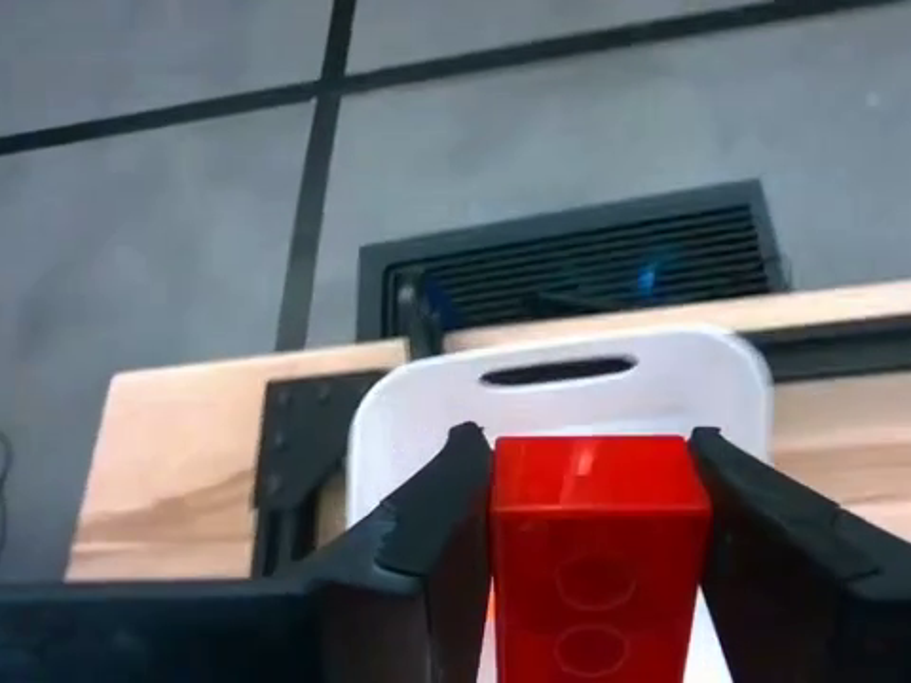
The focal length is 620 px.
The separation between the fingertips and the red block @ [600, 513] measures 3cm.
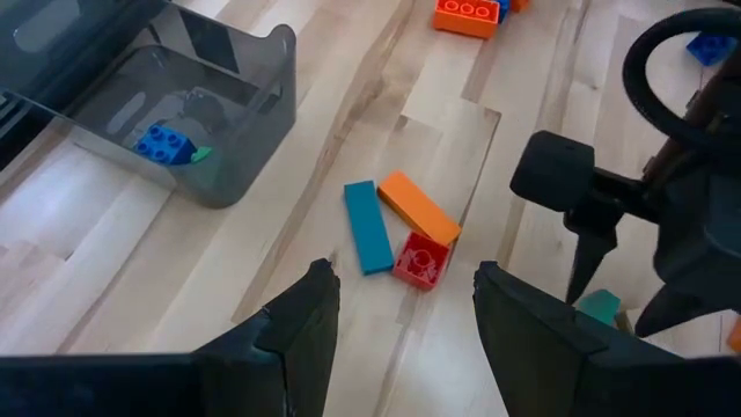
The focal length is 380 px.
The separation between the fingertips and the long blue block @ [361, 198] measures 19cm.
